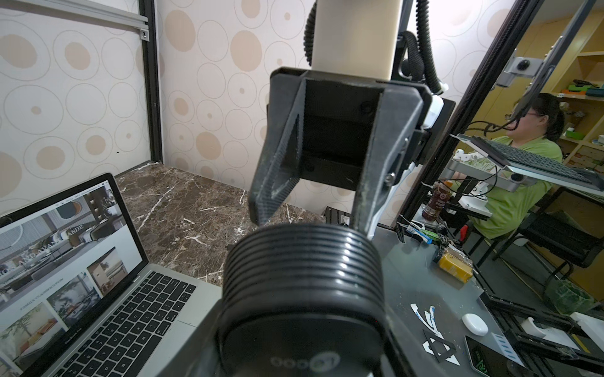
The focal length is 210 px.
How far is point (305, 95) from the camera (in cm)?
12.6
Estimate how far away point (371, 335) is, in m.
0.061
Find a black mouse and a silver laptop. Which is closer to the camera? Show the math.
Black mouse: pixel (301, 277), depth ~ 5.8 cm
Silver laptop: pixel (98, 294), depth ~ 36.4 cm
Comparison: 5.8 < 36.4
Answer: black mouse
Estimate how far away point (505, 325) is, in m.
0.586
